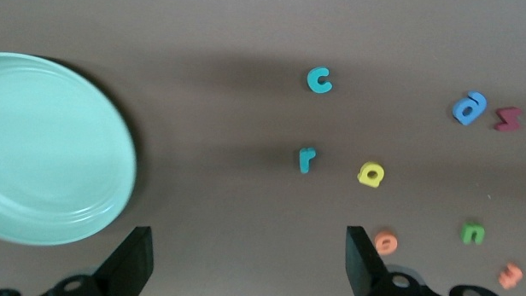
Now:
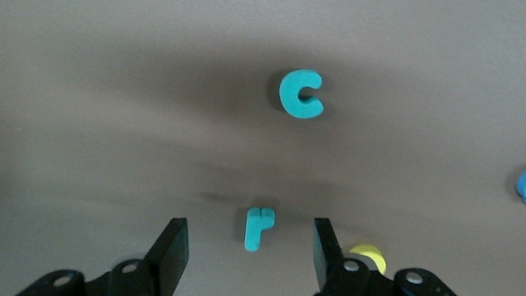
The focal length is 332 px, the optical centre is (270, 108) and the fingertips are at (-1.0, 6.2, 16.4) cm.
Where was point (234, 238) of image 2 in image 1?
[294, 167]
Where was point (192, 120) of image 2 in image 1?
[259, 101]
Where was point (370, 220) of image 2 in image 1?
[370, 148]
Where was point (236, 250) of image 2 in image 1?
[296, 173]
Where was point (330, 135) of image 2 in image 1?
[338, 101]
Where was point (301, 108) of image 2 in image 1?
[320, 88]
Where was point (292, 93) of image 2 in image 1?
[314, 80]
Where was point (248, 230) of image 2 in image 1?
[301, 161]
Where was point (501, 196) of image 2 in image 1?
[445, 121]
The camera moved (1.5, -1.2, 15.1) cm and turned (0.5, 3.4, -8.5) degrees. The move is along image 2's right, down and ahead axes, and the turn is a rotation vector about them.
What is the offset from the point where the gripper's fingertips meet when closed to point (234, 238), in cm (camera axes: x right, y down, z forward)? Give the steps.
Same point in image 1: (294, 167)
Lens distortion: small
With the camera's turn undone = (294, 167) rotated by (-0.5, -3.4, 8.5) degrees = (265, 171)
Shift in y = 171 - 238 = -67 px
Pixels from centre = 171 - 108 = 63 px
Depth = (focal length · move down - pixels from centre · move ahead) / shift = (332 · (-1.2) - 63 · 15.1) / (-67) = (-398.4 - 951.3) / (-67) = -1349.7 / (-67) = 20.1 cm
Right of the camera = (x - centre x) · depth / focal length = (234 - 270) · 20.1 / 332 = -2.2 cm
Down from the camera = (y - centre y) · depth / focal length = (238 - 108) · 20.1 / 332 = 7.9 cm
From the fingertips = (right, down, depth) - fingertips = (-2.2, 7.9, 20.1) - (-1.0, 6.2, 16.4) = (-1.2, 1.7, 3.7) cm
Between the fingers? no
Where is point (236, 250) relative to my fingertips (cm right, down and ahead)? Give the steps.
Same point in image 1: (296, 173)
Lens distortion: small
With the camera's turn undone = (296, 173) rotated by (-0.5, -3.4, 8.5) degrees = (266, 178)
Shift in y = 178 - 250 = -72 px
Pixels from centre = 178 - 108 = 70 px
Depth = (focal length · move down - pixels from centre · move ahead) / shift = (332 · (-1.2) - 70 · 15.1) / (-72) = (-398.4 - 1057) / (-72) = -1455.4 / (-72) = 20.2 cm
Right of the camera = (x - centre x) · depth / focal length = (236 - 270) · 20.2 / 332 = -2.1 cm
Down from the camera = (y - centre y) · depth / focal length = (250 - 108) · 20.2 / 332 = 8.6 cm
From the fingertips = (right, down, depth) - fingertips = (-2.1, 8.6, 20.2) - (-1.0, 6.2, 16.4) = (-1.1, 2.4, 3.8) cm
Between the fingers? no
